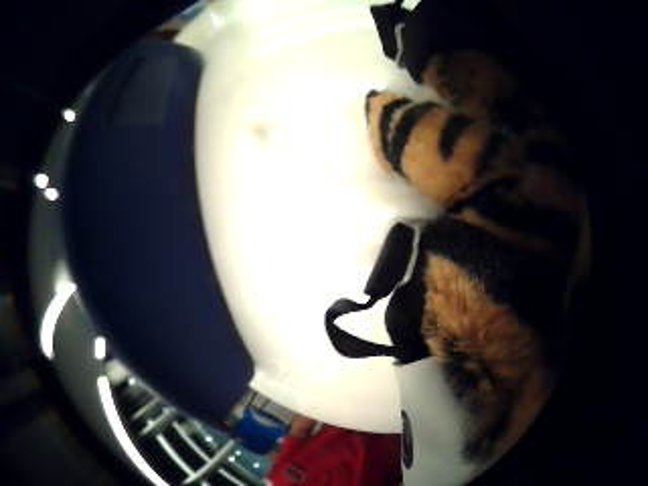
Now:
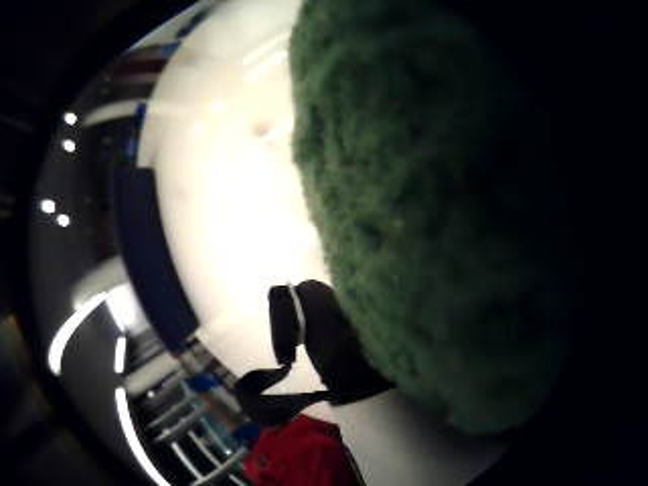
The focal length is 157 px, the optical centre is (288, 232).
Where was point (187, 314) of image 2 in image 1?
[243, 357]
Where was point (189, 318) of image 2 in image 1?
[246, 361]
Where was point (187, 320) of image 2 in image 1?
[243, 365]
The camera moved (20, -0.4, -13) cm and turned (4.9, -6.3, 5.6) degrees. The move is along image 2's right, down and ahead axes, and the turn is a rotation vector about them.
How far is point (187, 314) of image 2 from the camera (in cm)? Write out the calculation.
In image 1: (243, 357)
Lens distortion: too large to triangulate
Estimated depth ≈ 28.4 cm
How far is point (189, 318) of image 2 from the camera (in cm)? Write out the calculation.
In image 1: (246, 361)
Lens distortion: too large to triangulate
Estimated depth ≈ 28.5 cm
